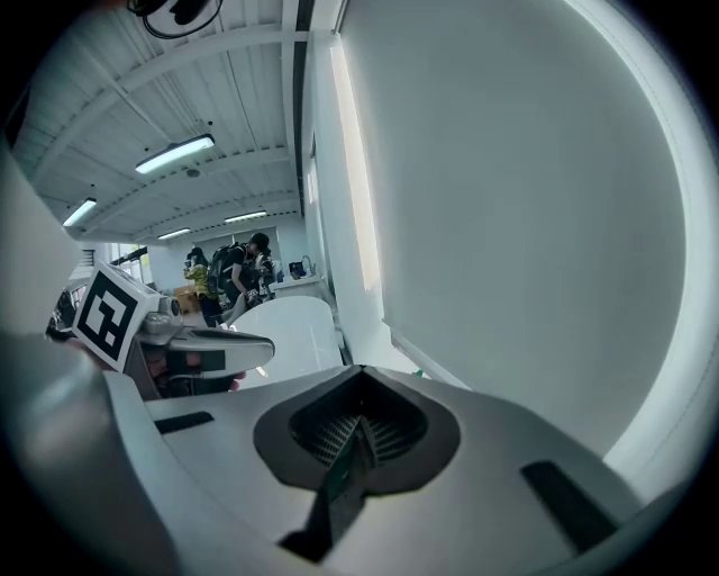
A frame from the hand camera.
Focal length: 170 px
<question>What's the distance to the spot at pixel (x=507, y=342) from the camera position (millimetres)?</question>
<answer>218 mm.</answer>
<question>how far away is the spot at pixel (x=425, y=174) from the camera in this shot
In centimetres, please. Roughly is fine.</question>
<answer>33 cm.</answer>
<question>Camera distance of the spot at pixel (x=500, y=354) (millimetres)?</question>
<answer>231 mm.</answer>
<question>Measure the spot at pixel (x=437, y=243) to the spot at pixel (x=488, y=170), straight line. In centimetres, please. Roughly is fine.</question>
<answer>18 cm.</answer>
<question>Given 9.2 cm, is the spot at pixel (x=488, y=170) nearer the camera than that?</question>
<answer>No.</answer>
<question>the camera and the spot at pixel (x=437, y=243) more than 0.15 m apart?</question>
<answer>Yes.</answer>
